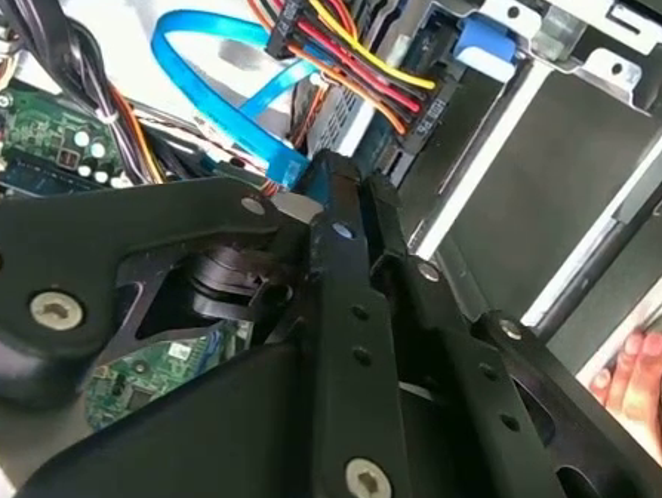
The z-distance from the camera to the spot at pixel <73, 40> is 22.2 cm.
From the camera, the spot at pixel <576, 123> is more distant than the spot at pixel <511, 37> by 7.1 cm.
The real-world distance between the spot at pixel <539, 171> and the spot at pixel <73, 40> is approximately 20.0 cm.
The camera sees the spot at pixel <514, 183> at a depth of 27.5 cm.
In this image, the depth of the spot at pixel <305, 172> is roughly 15.4 cm.
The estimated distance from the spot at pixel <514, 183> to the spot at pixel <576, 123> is 4.4 cm.
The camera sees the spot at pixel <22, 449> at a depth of 6.1 cm.
